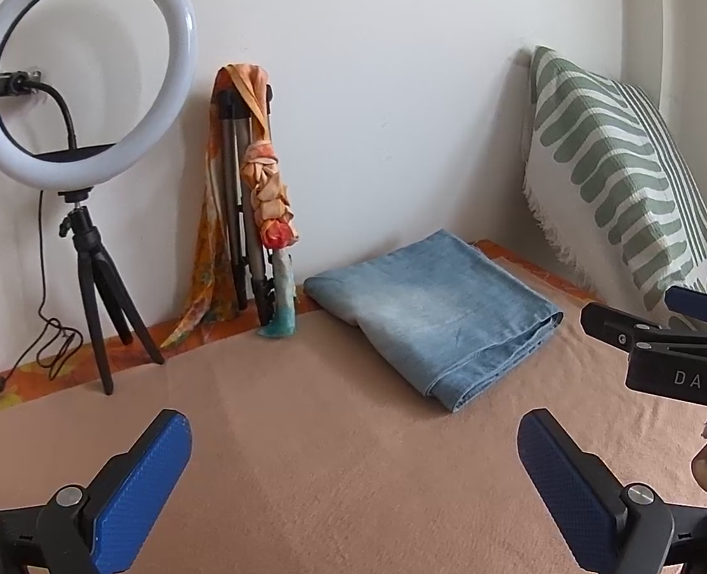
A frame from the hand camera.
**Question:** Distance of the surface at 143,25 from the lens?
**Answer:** That's 12.8 inches.

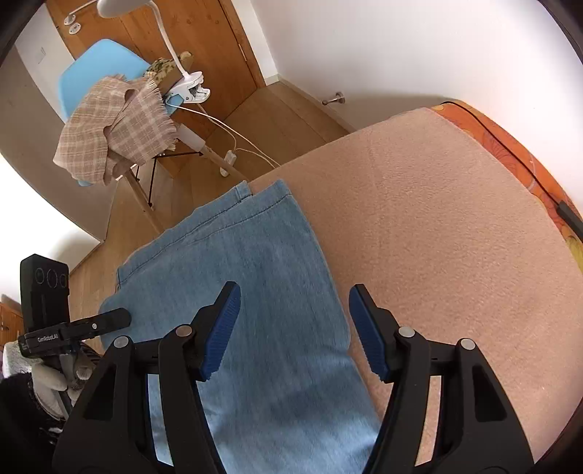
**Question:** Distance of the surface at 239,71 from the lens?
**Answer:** That's 40.7 inches.

